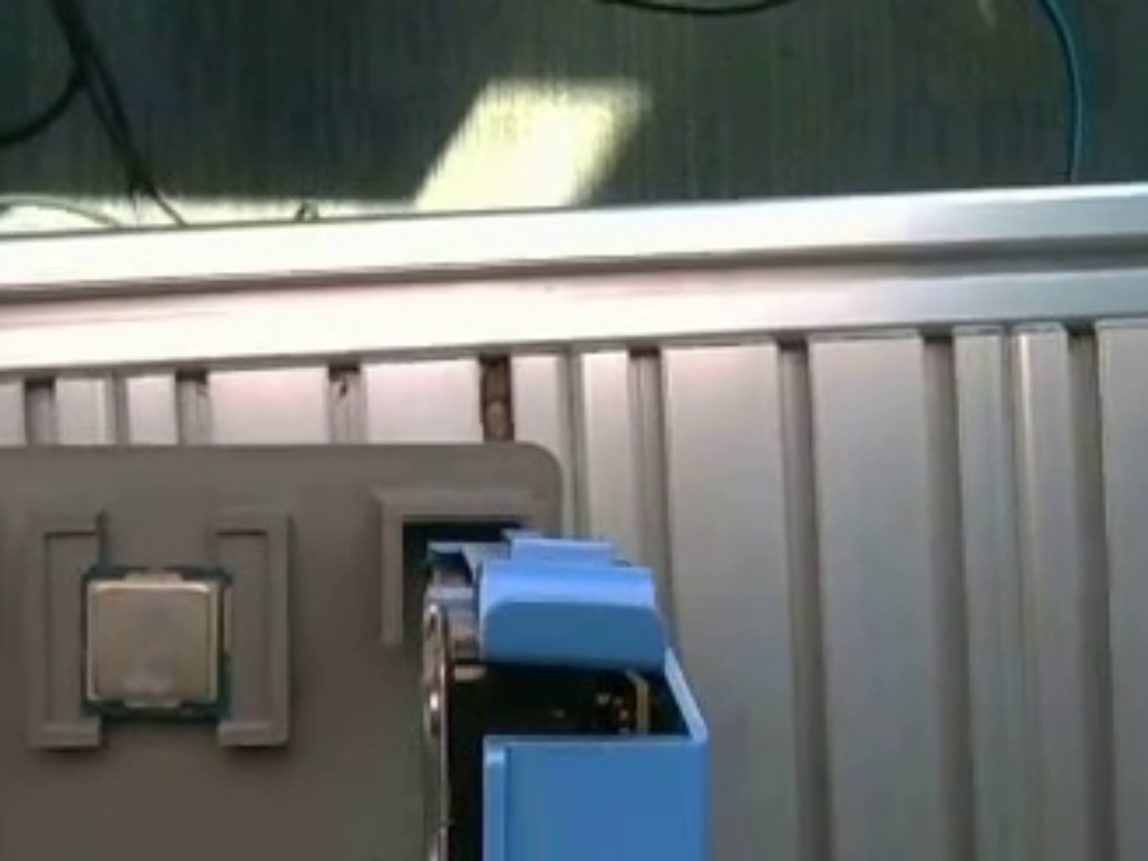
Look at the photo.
what depth is the small chip at
=> 34.5 cm
How wide is the small chip where the fingers would close on it?
=> 3.5 cm
